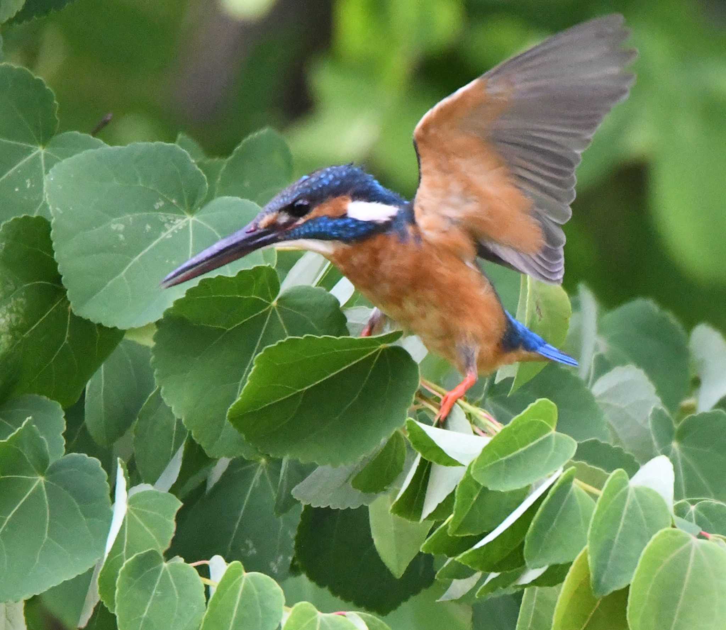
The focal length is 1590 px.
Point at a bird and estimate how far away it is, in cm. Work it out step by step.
Pixel: (459, 203)
Edges: (162, 283), (634, 58)
Apparent span = √((634 − 162)² + (283 − 58)²) = 523 px
Real span ≈ 12.3 cm
Distance = focal length × real span / apparent span = 1590 × 12.3 / 523 = 37.4 cm
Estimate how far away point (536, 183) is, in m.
0.37
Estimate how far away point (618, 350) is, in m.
0.43
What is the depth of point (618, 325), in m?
0.44
